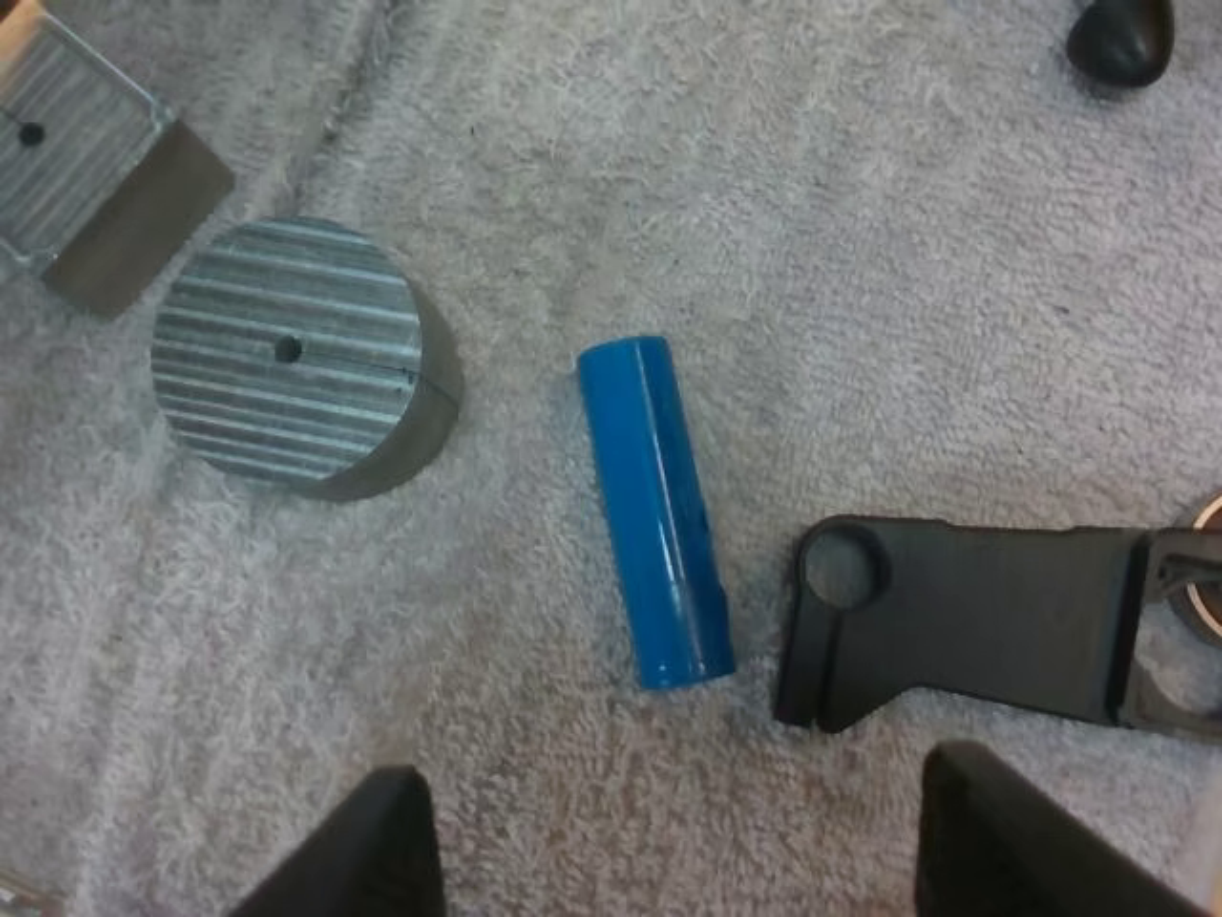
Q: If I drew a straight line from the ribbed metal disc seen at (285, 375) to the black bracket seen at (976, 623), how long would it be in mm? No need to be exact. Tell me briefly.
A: I get 129 mm.
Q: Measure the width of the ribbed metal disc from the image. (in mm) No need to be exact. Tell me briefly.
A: Roughly 56 mm.
